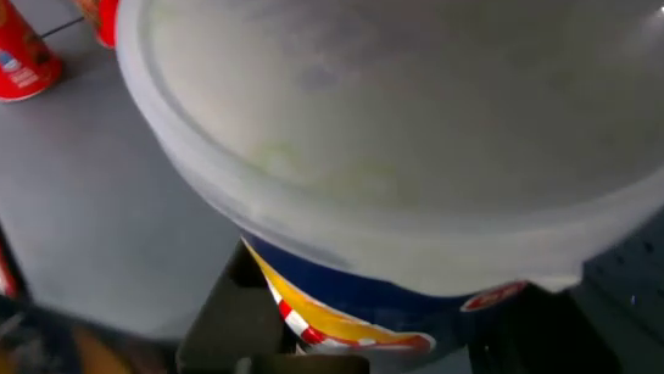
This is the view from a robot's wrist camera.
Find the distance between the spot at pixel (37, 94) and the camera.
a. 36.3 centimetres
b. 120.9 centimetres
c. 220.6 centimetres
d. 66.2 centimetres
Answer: a. 36.3 centimetres
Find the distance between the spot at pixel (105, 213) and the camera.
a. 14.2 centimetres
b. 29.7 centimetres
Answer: b. 29.7 centimetres
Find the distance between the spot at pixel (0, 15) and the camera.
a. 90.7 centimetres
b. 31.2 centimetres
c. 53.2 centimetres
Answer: b. 31.2 centimetres
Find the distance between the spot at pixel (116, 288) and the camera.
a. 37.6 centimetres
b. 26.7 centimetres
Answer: b. 26.7 centimetres
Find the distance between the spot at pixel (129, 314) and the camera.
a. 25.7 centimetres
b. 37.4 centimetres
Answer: a. 25.7 centimetres
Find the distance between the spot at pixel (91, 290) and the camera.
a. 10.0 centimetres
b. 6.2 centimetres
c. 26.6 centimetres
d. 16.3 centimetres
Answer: c. 26.6 centimetres
